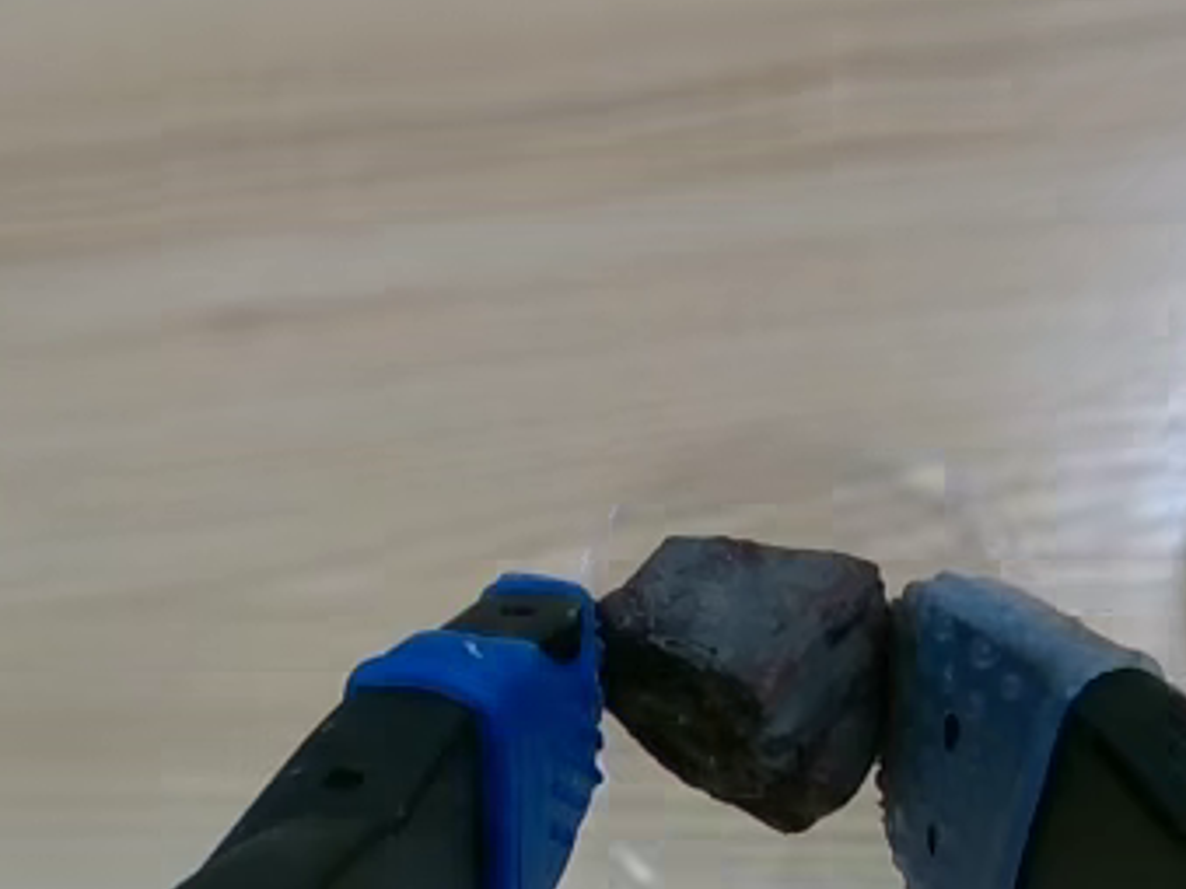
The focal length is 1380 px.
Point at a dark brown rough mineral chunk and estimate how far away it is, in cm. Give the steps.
Location: (743, 652)
Opposite edges: (605, 674), (884, 694)
Size in pixels = √((884 − 605)² + (694 − 674)²) = 280 px
True size ≈ 2.8 cm
Distance = focal length × true size / size in pixels = 1380 × 2.8 / 280 = 13.8 cm
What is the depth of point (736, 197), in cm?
27.8
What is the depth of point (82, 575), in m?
0.291
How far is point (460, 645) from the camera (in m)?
0.123
